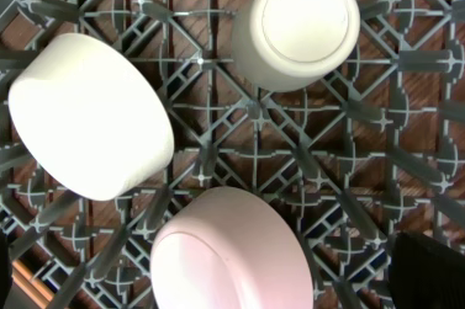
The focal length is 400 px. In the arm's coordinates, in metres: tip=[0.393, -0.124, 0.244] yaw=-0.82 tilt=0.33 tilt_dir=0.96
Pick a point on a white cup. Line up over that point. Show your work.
White cup: pixel (91, 121)
Spot straight below the gripper: (221, 114)
Error right in the picture ≈ -0.073 m
Error up in the picture ≈ 0.009 m
Picture right, in the arm's axes = (cos(yaw), sin(yaw)) = (cos(-0.82), sin(-0.82)) = (0.682, -0.731)
Picture up, in the arm's axes = (-sin(yaw), cos(yaw)) = (0.731, 0.682)
Move = error right × picture right + error up × picture up = -0.073 × (0.682, -0.731) + 0.009 × (0.731, 0.682) = (-0.043, 0.060) m
New position = tip + move = (0.393, -0.124) + (-0.043, 0.060) = (0.350, -0.064) m
Distance to move = √((-0.043)² + 0.060²) = 0.074 m
Lined up before the move (within 0.02 m)? 0.074 ≥ 0.02, so no
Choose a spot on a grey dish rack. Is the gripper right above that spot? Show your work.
Grey dish rack: pixel (299, 159)
Spot straight below the gripper: (221, 114)
Error right in the picture ≈ 0.062 m
Error up in the picture ≈ -0.032 m
Picture right, in the arm's axes = (cos(yaw), sin(yaw)) = (cos(-0.82), sin(-0.82)) = (0.682, -0.731)
Picture up, in the arm's axes = (-sin(yaw), cos(yaw)) = (0.731, 0.682)
Move = error right × picture right + error up × picture up = 0.062 × (0.682, -0.731) + (-0.032) × (0.731, 0.682) = (0.019, -0.067) m
New position = tip + move = (0.393, -0.124) + (0.019, -0.067) = (0.412, -0.191) m
Distance to move = √(0.019² + (-0.067)²) = 0.070 m
Lined up (within 0.02 m)? 0.070 ≥ 0.02, so no
